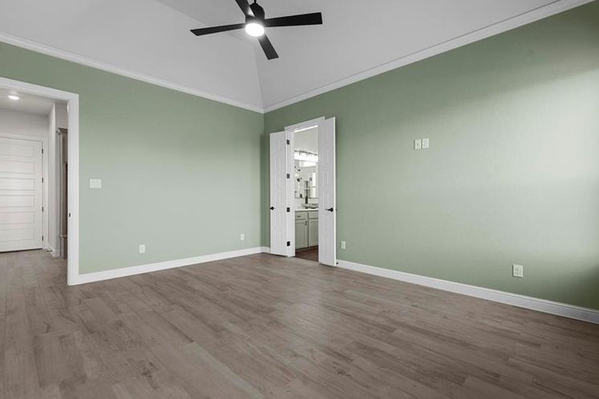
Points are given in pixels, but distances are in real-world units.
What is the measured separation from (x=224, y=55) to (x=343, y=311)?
14.0ft

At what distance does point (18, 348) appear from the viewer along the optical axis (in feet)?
6.63

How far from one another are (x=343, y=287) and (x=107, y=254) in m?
3.23

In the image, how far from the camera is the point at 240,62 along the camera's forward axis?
480 cm

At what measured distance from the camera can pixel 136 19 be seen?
11.7ft

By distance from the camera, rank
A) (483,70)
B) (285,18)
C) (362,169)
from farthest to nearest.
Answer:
(362,169), (483,70), (285,18)

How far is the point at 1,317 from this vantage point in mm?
2544

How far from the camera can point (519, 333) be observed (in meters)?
2.27

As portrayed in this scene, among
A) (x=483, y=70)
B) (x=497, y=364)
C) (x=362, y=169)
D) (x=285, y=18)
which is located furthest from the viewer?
(x=362, y=169)

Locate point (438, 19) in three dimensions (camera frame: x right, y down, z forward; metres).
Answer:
(1.56, -2.02, 3.13)

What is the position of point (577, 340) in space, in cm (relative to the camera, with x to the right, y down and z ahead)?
(214, 109, 216)

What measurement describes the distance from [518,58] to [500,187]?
132cm

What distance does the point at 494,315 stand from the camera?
8.62 ft

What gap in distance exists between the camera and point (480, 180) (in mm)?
3087

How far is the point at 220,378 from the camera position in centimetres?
169

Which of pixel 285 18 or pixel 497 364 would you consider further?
pixel 285 18

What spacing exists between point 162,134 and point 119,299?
2.51 metres

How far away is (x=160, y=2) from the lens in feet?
11.7

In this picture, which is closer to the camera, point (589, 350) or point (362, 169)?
point (589, 350)

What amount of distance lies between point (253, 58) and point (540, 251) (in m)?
4.87

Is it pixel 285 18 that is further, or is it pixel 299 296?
pixel 299 296

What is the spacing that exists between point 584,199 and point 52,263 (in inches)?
289

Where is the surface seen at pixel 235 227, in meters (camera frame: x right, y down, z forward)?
(-1.24, 0.53, 5.34)
